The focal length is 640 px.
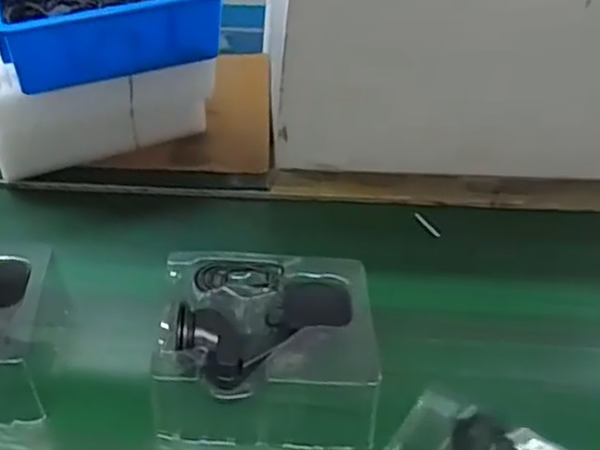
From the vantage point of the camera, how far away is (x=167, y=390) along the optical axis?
567 millimetres

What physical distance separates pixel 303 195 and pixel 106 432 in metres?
0.39

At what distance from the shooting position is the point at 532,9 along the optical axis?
2.689 ft

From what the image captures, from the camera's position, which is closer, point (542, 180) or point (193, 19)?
point (193, 19)

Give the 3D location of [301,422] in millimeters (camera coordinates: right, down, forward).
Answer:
(-1, 178, 586)

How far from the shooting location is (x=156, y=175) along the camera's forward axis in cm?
82.2

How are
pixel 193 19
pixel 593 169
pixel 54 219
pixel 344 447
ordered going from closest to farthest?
1. pixel 344 447
2. pixel 193 19
3. pixel 54 219
4. pixel 593 169

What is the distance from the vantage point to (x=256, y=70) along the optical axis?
1.10 metres

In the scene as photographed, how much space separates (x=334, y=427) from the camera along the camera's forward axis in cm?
58.3

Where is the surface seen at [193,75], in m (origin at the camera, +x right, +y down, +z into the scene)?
(-0.138, -0.193, 0.820)

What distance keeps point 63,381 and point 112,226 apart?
0.991 feet

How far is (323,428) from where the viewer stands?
583mm

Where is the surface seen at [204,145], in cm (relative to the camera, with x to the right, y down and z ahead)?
(-13.6, -11.1, 89.3)

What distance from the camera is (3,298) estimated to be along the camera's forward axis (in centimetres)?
55.9

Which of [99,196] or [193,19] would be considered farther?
[99,196]

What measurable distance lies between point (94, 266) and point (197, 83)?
0.28 meters

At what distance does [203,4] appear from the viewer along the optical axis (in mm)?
727

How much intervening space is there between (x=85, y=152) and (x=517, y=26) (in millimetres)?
557

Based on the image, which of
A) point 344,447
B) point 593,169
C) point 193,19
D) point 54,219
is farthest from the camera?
point 593,169

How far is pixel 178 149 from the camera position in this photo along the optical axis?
2.913 ft

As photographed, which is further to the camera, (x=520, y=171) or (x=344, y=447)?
(x=520, y=171)

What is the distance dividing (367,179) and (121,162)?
326 mm

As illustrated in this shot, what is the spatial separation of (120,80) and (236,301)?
33.8 centimetres
